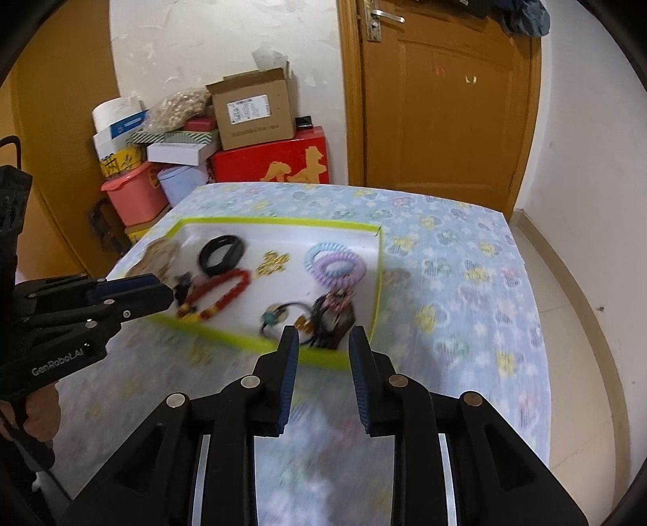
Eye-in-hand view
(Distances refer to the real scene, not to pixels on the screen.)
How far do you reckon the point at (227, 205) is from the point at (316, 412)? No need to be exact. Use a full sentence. From the point at (227, 205) to the point at (316, 412) it is 35 centimetres.
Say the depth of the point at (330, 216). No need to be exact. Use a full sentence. The estimated depth of the point at (330, 216) from the camera is 34 centimetres.
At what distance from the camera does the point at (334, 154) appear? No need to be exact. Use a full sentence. From the lens, the point at (334, 154) is about 92 centimetres away.
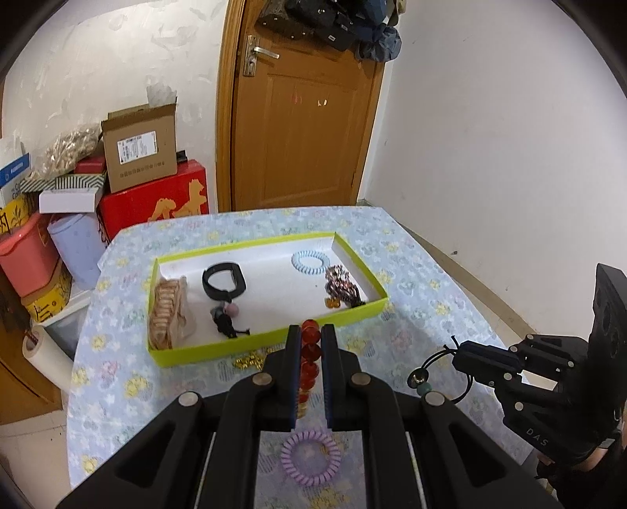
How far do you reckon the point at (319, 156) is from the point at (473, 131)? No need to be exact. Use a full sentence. From the point at (319, 156) to the point at (473, 131) it is 83 centimetres.
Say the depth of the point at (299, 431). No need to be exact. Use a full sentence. The estimated depth of the point at (299, 431) from the camera is 18 centimetres.
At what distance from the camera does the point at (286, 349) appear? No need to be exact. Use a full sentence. From the lens, the point at (286, 349) is about 10 centimetres away.
